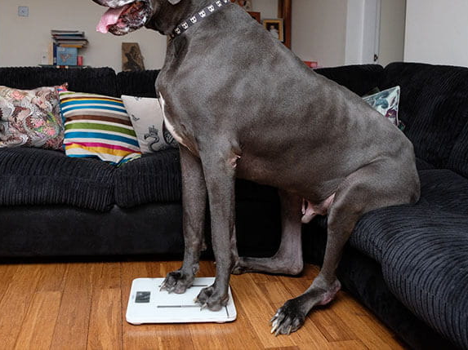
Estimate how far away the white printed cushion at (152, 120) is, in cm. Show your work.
Opposite edges: (130, 95), (151, 153)
True size: about 27.7 cm
Size in the image = sqrt((151 - 130)^2 + (153 - 95)^2) = 62 px
Focal length: about 620 px
Distance = focal length * true size / size in the image = 620 * 27.7 / 62 = 277.0 cm
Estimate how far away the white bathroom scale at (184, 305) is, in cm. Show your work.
Opposite edges: (127, 301), (234, 300)
True size: about 34.7 cm
Size in the image = sqrt((234 - 127)^2 + (301 - 300)^2) = 107 px
Distance = focal length * true size / size in the image = 620 * 34.7 / 107 = 201.1 cm
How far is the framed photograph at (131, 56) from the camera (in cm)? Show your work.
Opposite edges: (133, 42), (133, 71)
True size: about 30.5 cm
Size in the image = 71 - 42 = 29 px
Distance = focal length * true size / size in the image = 620 * 30.5 / 29 = 652.1 cm
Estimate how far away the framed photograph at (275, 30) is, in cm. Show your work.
Opposite edges: (280, 18), (280, 41)
True size: about 26.2 cm
Size in the image = 41 - 18 = 23 px
Distance = focal length * true size / size in the image = 620 * 26.2 / 23 = 706.3 cm
